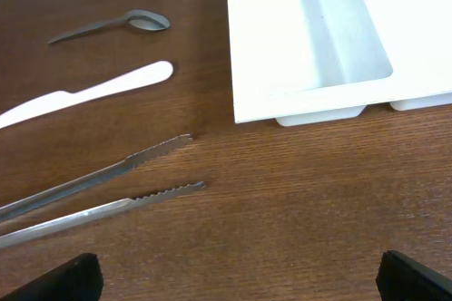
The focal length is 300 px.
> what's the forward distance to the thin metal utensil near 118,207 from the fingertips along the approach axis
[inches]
~3.9 in
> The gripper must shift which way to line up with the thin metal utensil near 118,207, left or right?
left
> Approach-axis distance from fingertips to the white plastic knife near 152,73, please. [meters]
~0.194 m
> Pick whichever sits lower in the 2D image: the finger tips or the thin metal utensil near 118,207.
the finger tips
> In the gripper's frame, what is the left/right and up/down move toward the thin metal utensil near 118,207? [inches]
3.3 in left; 1.7 in down
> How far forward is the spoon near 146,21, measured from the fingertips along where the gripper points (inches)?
~9.9 in
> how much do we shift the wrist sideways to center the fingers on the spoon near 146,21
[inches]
3.7 in left
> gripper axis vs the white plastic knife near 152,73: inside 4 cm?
no
